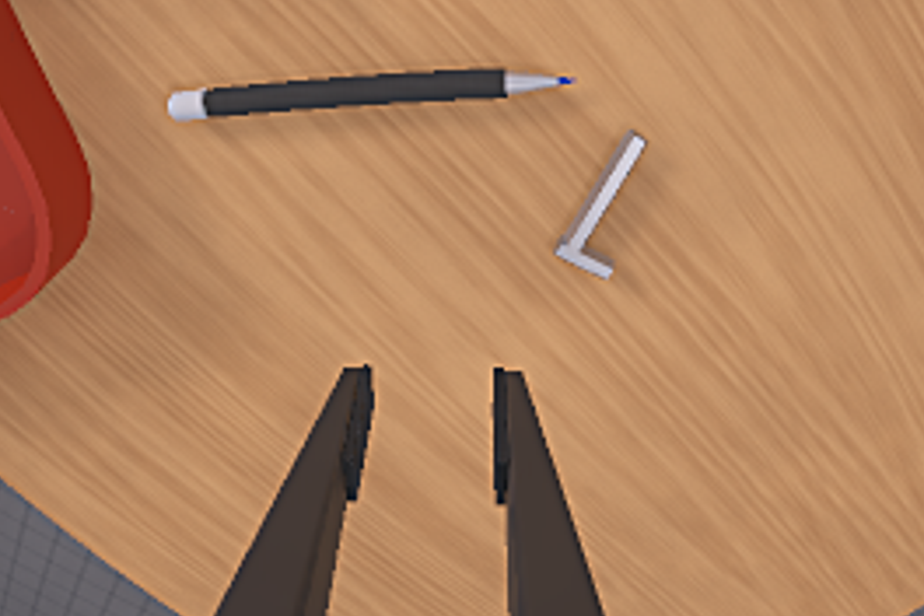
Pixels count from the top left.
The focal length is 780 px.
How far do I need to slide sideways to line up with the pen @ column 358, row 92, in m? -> Best guess: 0.024 m to the left.
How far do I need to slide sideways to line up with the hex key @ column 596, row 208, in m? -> Best guess: 0.040 m to the right.
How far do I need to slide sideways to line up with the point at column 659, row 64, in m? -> Best guess: 0.055 m to the right.
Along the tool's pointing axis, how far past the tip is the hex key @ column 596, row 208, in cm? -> That'd be 9.8 cm.
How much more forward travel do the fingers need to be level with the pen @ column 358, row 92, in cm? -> Around 9.7 cm forward.
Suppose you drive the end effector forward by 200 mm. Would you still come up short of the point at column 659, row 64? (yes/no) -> No
